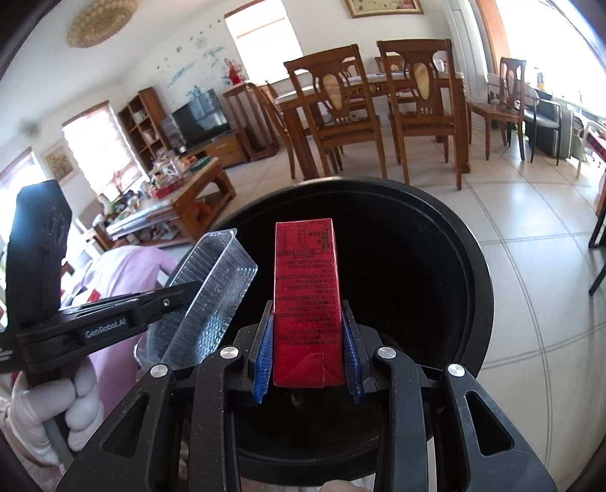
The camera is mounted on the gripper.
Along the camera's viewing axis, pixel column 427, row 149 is 1.81 m out.
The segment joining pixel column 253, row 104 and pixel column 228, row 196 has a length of 1.36 m.
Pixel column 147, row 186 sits 1.97 m from the camera.
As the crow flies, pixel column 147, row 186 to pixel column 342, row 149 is 2.05 m.
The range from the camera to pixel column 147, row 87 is 2.58 m.
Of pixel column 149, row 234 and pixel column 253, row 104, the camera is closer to pixel column 149, row 234.
